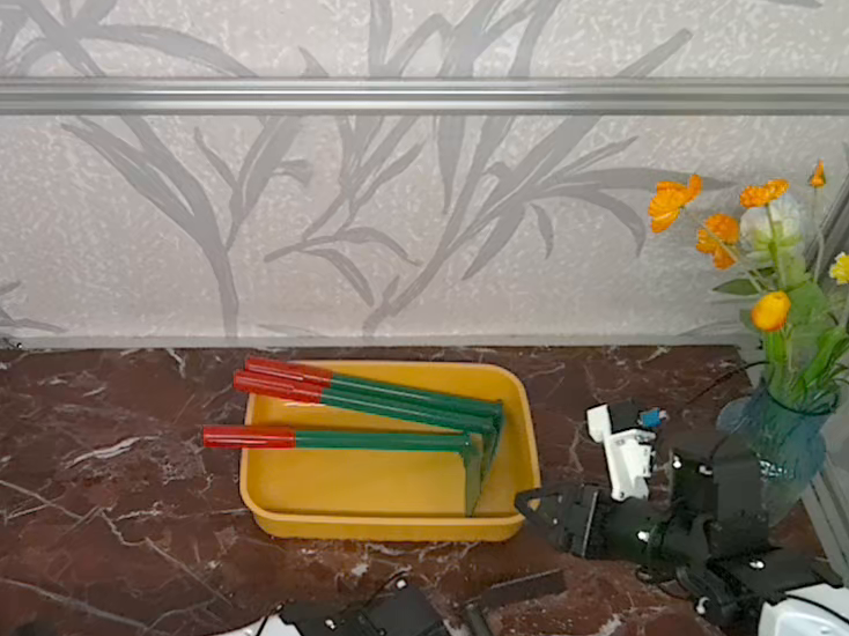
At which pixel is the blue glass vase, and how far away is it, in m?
(780, 429), 0.929 m
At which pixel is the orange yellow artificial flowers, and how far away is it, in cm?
(805, 316), 89.1 cm
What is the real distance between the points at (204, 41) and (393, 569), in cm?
63.3
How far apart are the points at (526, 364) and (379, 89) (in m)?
0.445
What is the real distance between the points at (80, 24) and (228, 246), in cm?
33.1
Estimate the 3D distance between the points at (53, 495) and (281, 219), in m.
0.461
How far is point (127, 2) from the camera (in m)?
0.904
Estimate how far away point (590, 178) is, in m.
1.075
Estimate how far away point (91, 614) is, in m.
0.964
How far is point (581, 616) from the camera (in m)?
0.963
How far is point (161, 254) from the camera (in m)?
1.164
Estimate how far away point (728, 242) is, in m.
1.007
